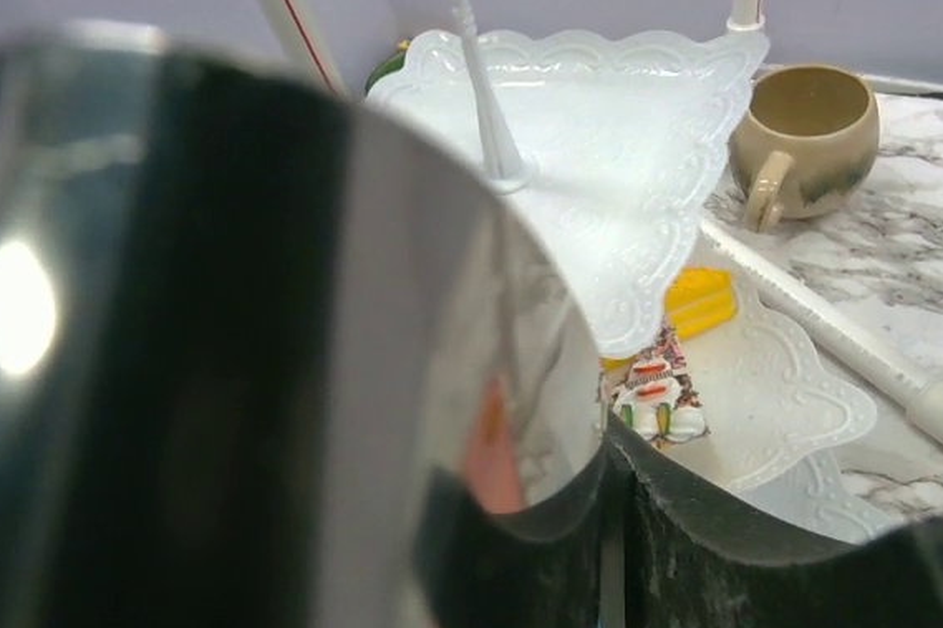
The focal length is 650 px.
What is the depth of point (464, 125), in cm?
24.3
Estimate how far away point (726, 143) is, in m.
0.195
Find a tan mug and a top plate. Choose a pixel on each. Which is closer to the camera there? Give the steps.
Tan mug: pixel (811, 174), depth ≈ 44.4 cm
Top plate: pixel (627, 121), depth ≈ 22.4 cm
Depths: 22.4 < 44.4
Closer to the camera: top plate
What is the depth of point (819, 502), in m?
0.372
